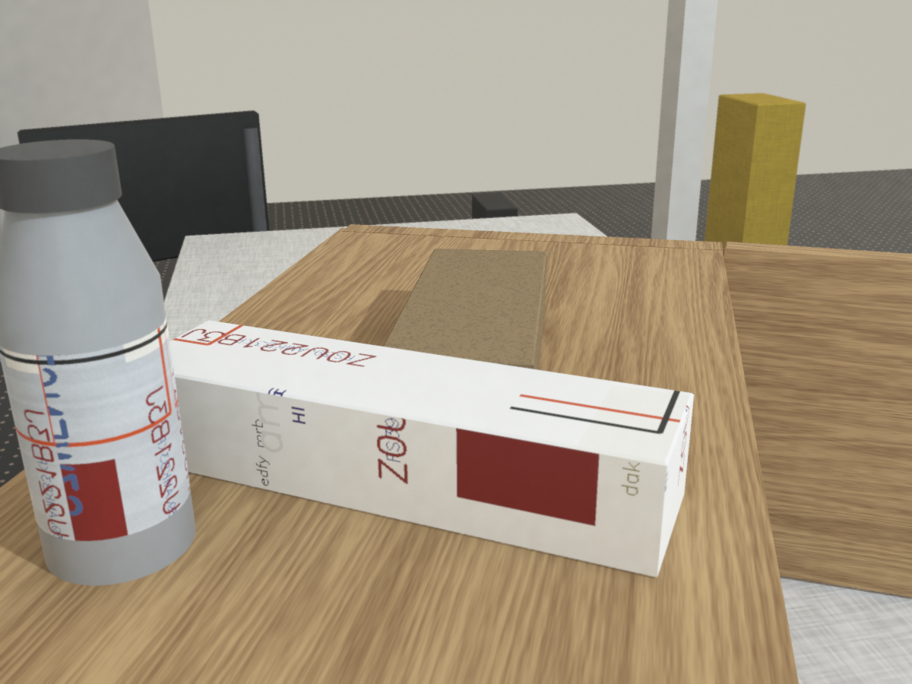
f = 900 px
(1) What depth does the camera see the box at pixel (439, 440) at?
A. 5.7 inches
B. 10.4 inches
Solution: B
(2) Between the bottle at pixel (89, 368) and pixel (672, 264), which is further from where the shot was taken?
A. the bottle at pixel (89, 368)
B. pixel (672, 264)
Solution: B
(3) Depth estimate for pixel (285, 234), please.
A. 29.3 inches
B. 14.4 inches
C. 59.5 inches
D. 7.1 inches
Solution: C
(4) At what distance from the camera does pixel (780, 597) appear?
A. 4.6 inches
B. 9.7 inches
Solution: B
(5) Quick one: depth of pixel (855, 508)?
A. 14.1 inches
B. 23.7 inches
Solution: B
(6) Distance of pixel (125, 87) from the lens?
A. 193.5 inches
B. 292.5 inches
Solution: A
(7) Camera-to-pixel (834, 600) range?
A. 24.2 inches
B. 80.4 inches
C. 36.1 inches
D. 53.9 inches
Solution: A
(8) Distance of the box at pixel (439, 440) relative to pixel (780, 597)?
A. 4.1 inches
B. 7.1 inches
Solution: A
